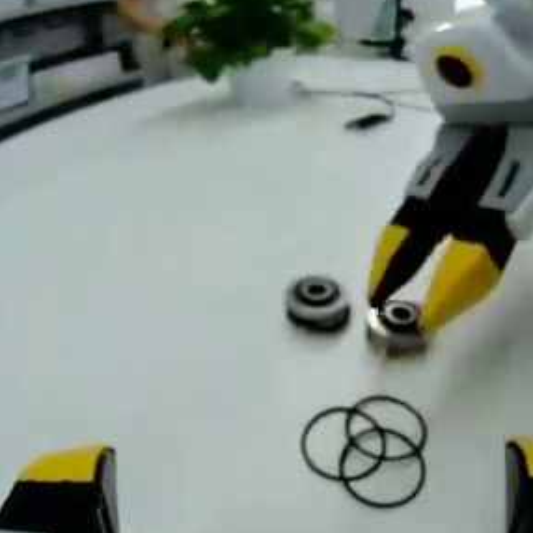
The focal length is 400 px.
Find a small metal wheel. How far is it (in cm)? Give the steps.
Location: (315, 302)
Edges: (286, 304), (347, 304)
Span in the image = 347 - 286 = 61 px
Actual span ≈ 3.9 cm
Distance from the camera = focal length × actual span / span in the image = 400 × 3.9 / 61 = 25.6 cm
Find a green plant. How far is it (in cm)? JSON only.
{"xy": [232, 23], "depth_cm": 66.4}
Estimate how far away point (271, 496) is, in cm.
16.4
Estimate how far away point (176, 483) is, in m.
0.17
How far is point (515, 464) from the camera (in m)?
0.09
